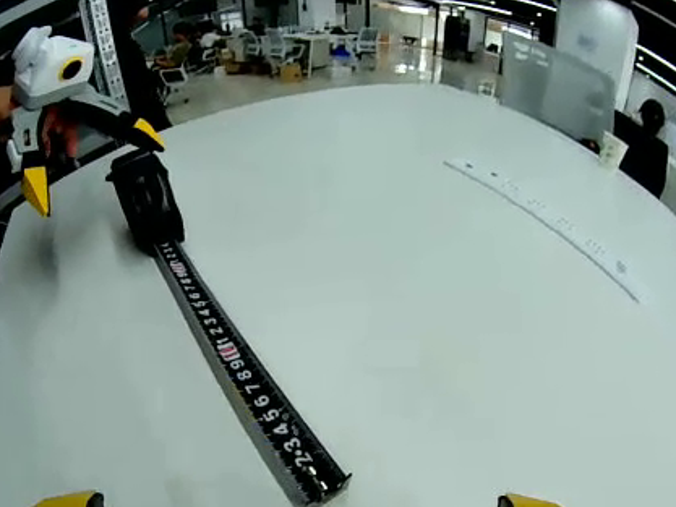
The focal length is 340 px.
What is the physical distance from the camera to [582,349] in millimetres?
219

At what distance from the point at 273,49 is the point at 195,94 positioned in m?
1.25

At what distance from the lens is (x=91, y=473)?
0.427 ft

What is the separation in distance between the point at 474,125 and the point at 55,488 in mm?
778

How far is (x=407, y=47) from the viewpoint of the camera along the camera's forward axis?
486.7 centimetres

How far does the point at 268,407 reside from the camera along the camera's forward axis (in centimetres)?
16.3

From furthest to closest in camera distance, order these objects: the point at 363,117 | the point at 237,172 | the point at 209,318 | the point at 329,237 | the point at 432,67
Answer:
the point at 432,67
the point at 363,117
the point at 237,172
the point at 329,237
the point at 209,318

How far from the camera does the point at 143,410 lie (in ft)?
0.55

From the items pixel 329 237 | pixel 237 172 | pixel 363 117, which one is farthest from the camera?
pixel 363 117

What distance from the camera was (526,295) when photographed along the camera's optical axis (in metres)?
0.26

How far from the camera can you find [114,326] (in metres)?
0.22

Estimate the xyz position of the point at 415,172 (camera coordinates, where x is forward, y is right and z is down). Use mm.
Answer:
(413, 96, -103)

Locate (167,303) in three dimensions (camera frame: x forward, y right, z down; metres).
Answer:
(0.238, -0.130, 0.034)

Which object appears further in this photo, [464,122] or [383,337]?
[464,122]

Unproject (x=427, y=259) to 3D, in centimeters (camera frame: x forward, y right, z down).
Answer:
(28.3, 7.5, 0.4)

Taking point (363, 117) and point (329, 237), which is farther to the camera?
point (363, 117)

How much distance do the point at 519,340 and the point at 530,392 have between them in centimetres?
4.3

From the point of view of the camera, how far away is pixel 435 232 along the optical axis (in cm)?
31.4

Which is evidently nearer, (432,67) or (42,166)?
(42,166)

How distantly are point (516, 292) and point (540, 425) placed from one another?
118 millimetres

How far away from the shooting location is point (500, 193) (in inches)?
15.53

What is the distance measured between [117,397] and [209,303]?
0.298ft
